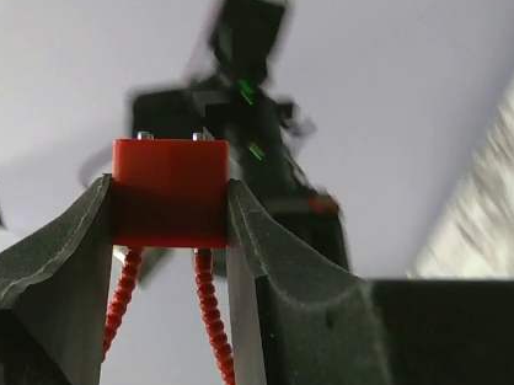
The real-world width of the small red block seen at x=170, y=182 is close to 3.1 centimetres.
